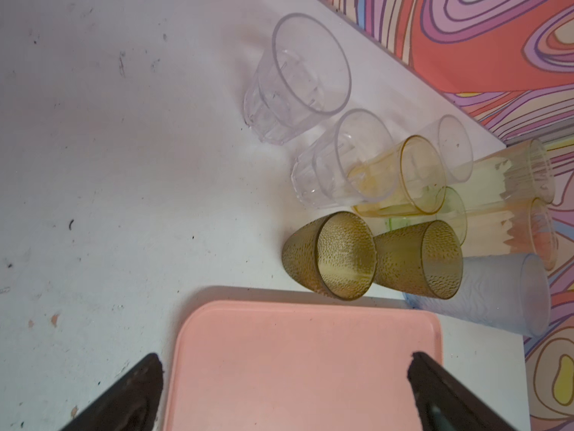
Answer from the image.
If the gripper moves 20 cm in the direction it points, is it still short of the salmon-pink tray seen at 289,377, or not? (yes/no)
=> no
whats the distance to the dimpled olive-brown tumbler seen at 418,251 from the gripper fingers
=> ~20.6 cm
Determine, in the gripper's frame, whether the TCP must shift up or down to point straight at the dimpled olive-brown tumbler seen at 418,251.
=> down
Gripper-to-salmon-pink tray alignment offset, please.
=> right: 0.5 cm; down: 16.3 cm
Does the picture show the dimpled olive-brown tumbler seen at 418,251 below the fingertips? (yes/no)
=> no
